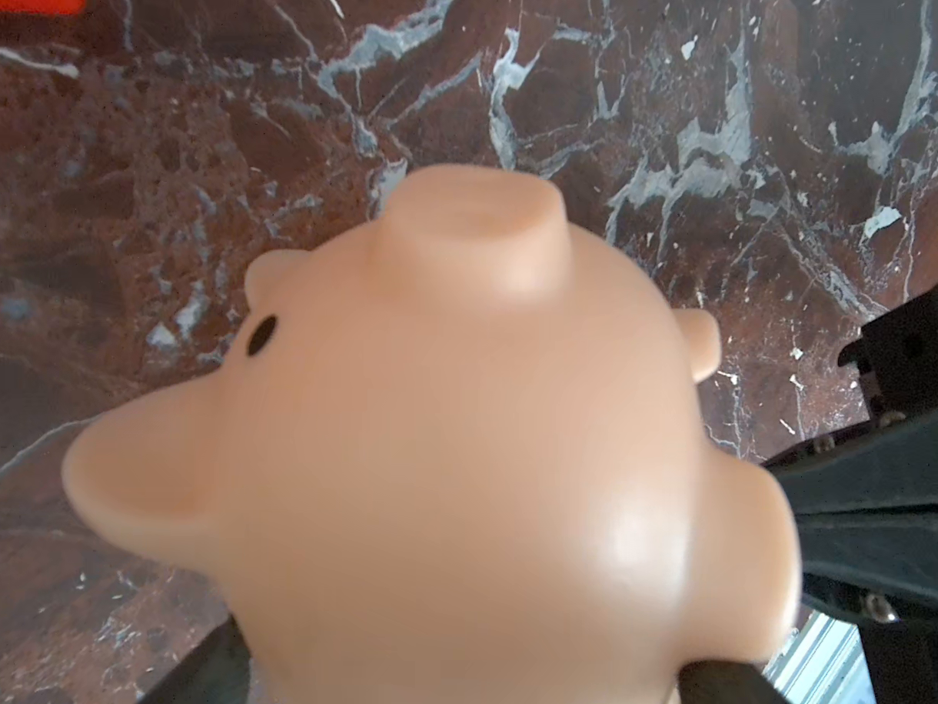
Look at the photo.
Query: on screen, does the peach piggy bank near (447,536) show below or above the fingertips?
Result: above
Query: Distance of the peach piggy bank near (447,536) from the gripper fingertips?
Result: 0.042 m
